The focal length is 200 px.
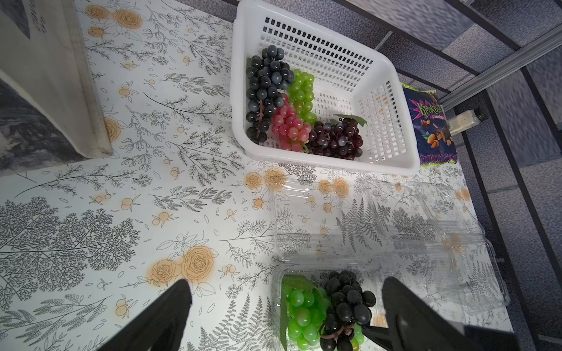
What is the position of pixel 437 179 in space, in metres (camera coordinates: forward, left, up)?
(0.551, -0.442, -0.011)

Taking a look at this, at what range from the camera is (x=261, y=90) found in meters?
0.332

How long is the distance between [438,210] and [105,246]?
684 mm

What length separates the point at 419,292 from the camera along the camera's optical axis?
0.410 m

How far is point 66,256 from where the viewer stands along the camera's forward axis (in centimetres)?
23.1

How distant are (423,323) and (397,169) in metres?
0.317

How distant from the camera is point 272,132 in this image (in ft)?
1.203

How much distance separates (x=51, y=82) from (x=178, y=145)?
5.56 inches

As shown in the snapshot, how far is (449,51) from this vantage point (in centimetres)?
55.0

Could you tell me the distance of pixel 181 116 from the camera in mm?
329

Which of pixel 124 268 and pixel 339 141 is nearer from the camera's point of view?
pixel 124 268

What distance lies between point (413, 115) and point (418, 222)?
0.266m

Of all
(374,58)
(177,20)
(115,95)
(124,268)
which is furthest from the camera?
(374,58)

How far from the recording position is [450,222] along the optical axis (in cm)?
51.8

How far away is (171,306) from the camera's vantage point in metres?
0.080

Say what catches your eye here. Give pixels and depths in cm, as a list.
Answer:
- basket (380, 128): 43.2 cm

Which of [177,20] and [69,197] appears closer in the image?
[69,197]

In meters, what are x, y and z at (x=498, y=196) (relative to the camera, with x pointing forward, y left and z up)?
(0.584, -0.654, -0.059)
